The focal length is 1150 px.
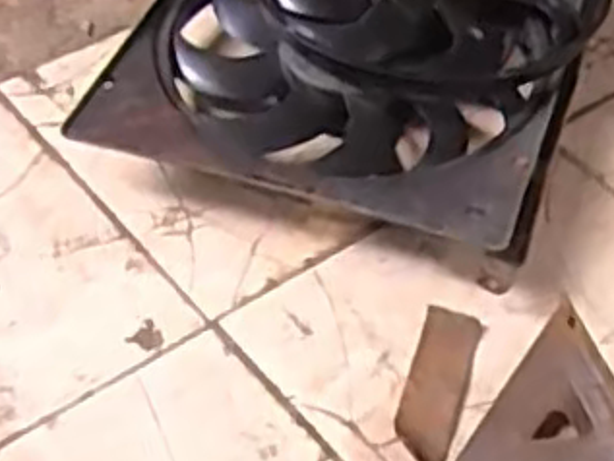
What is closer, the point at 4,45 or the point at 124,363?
the point at 124,363

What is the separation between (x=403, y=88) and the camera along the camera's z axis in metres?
1.098

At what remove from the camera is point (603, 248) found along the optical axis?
104.2cm

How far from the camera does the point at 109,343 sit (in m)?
0.949

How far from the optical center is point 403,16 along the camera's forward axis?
3.752 feet

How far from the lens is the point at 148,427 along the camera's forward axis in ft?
2.967

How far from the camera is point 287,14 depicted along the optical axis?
3.707 ft

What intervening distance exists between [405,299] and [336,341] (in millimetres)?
75

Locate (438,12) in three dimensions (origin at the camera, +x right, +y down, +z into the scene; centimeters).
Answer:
(13.2, -21.7, 113.8)

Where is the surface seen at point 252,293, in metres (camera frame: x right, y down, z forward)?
(-0.047, 0.055, 0.999)

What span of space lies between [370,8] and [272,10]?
137 millimetres

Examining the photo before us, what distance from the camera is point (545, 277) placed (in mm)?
1011

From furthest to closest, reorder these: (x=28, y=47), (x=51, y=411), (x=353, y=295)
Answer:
1. (x=28, y=47)
2. (x=353, y=295)
3. (x=51, y=411)

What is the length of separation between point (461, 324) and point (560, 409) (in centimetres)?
12.2

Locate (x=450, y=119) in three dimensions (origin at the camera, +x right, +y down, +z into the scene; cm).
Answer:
(14.1, -10.9, 111.7)

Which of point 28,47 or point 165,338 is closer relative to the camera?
point 165,338

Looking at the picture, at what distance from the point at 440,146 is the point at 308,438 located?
1.171ft

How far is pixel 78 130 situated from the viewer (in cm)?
102.2

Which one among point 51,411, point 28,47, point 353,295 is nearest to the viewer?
point 51,411

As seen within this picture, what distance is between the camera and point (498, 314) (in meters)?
0.987

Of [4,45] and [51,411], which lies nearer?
[51,411]

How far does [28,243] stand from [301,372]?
272 millimetres

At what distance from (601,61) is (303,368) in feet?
1.667
